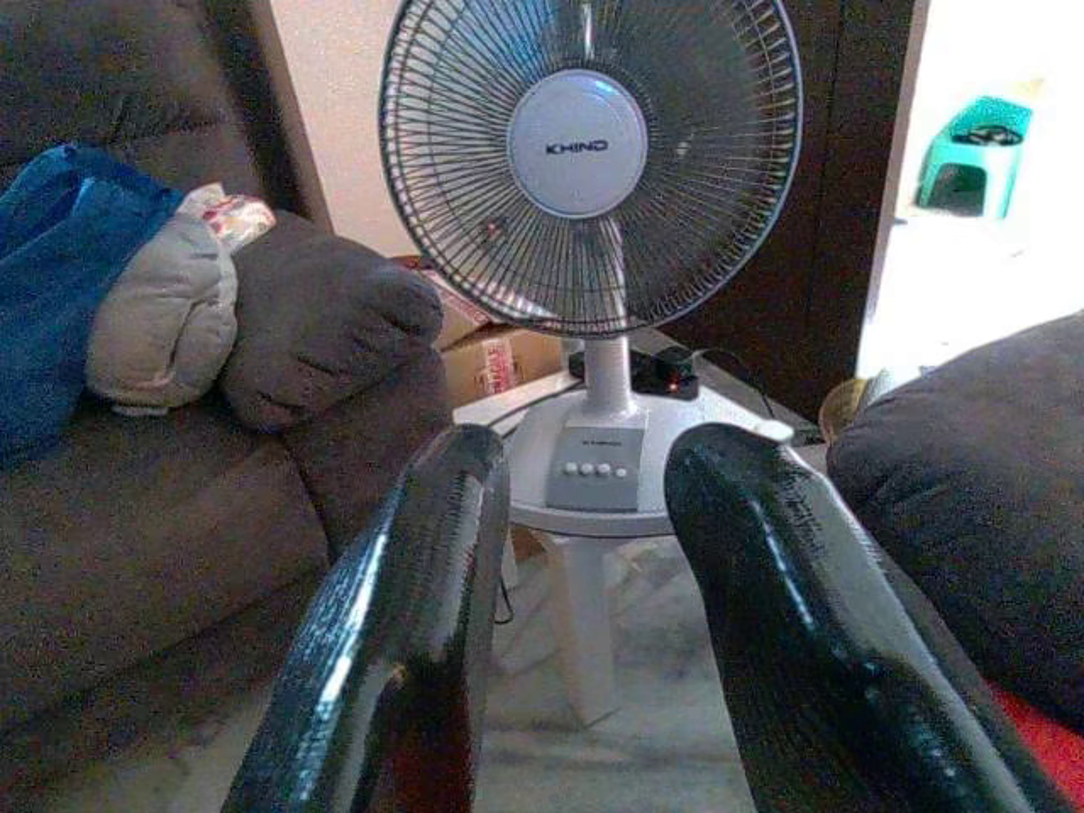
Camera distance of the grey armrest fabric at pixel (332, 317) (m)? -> 0.80 metres.
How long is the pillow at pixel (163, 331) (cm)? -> 23 centimetres.
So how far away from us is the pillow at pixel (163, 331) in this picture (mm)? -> 800 millimetres.
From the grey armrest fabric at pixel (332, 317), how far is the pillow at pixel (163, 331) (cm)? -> 20 centimetres.
